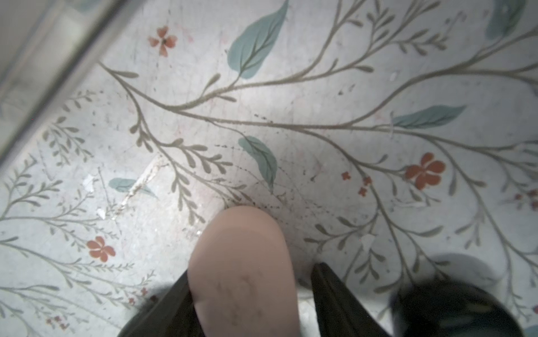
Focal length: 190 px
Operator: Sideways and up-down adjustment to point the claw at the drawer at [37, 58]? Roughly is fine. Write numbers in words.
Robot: Ten centimetres left and nine centimetres up
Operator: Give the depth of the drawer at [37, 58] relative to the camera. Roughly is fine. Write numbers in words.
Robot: Eight centimetres
